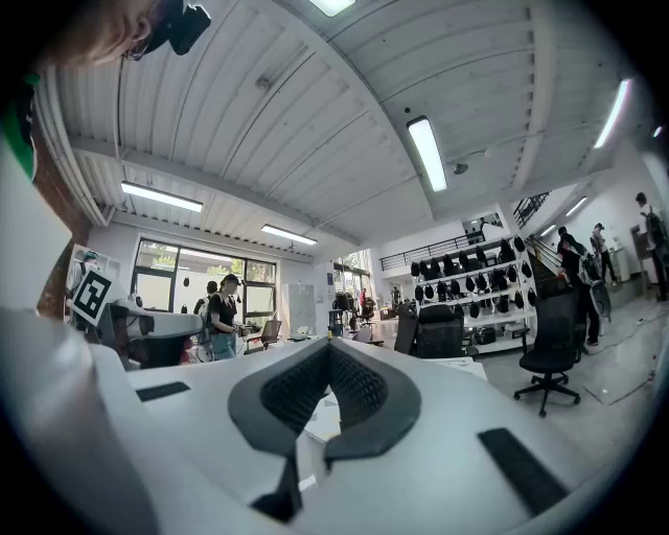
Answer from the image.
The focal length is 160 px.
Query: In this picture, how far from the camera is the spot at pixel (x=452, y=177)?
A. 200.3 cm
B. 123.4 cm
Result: A
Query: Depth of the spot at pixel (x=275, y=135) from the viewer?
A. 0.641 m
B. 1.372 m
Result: B
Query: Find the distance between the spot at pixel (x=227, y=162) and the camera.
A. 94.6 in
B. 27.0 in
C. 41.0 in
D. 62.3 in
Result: D
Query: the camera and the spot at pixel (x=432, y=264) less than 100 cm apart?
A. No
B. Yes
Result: A
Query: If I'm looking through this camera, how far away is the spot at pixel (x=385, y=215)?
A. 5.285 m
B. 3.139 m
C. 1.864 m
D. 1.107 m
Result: B
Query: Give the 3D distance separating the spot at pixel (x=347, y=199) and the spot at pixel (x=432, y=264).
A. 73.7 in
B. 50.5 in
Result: A
